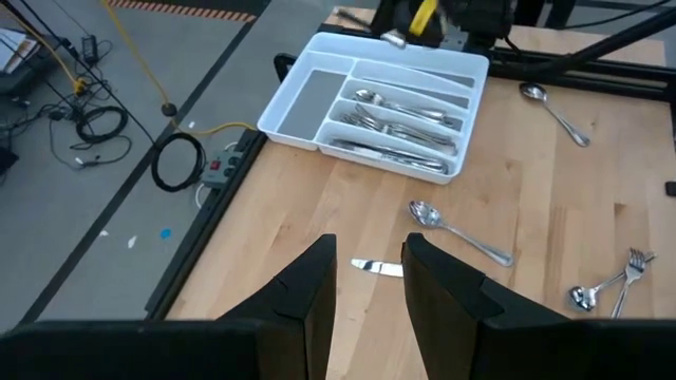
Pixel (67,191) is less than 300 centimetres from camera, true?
Yep

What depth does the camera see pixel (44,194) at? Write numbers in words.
One hundred eighty-six centimetres

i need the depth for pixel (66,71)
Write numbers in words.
Two hundred thirty-five centimetres

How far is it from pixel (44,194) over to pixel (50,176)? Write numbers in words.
Twelve centimetres

